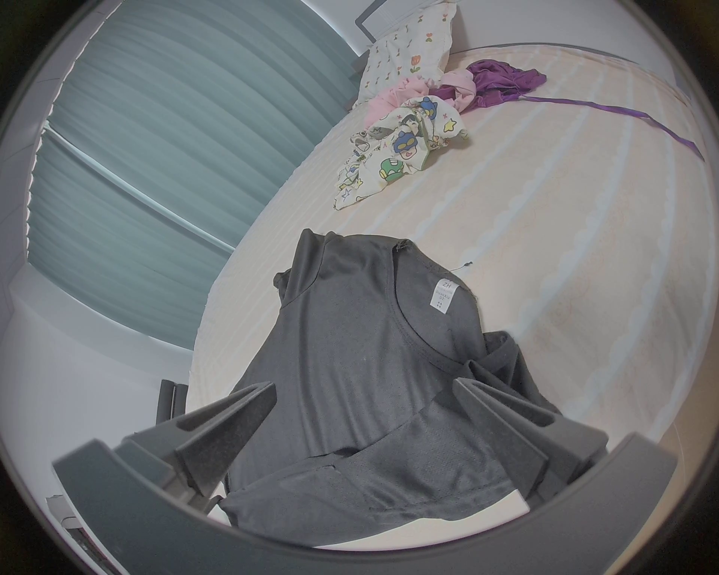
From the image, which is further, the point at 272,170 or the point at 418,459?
the point at 272,170

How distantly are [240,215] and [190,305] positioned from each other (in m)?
1.091

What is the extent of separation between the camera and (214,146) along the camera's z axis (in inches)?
37.78

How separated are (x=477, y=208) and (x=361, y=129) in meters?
0.651

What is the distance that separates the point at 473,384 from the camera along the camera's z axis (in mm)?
78

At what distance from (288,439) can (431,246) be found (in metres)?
0.309

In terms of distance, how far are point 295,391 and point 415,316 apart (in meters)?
0.193

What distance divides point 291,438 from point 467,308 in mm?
265

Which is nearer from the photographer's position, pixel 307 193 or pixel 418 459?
pixel 418 459

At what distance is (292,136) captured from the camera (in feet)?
3.759

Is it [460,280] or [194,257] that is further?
[194,257]

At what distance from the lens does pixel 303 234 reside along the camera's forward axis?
365 mm

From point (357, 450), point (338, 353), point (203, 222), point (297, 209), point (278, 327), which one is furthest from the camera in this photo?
point (203, 222)

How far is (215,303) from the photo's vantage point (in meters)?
0.914

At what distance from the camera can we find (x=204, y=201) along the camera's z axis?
1149mm

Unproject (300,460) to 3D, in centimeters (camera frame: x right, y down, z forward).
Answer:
(-7.1, 21.1, 18.2)

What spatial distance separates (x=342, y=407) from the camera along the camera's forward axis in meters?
0.191

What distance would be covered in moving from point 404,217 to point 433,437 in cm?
25.4

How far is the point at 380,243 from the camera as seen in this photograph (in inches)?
9.92

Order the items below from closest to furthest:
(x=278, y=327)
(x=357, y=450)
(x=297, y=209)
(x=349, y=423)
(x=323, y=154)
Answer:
(x=357, y=450) < (x=349, y=423) < (x=278, y=327) < (x=297, y=209) < (x=323, y=154)

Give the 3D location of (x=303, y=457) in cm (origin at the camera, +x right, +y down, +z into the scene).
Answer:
(-6.7, 20.6, 18.4)

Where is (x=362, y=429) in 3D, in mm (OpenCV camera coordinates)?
(4, 140, 166)

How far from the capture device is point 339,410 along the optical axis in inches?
7.55
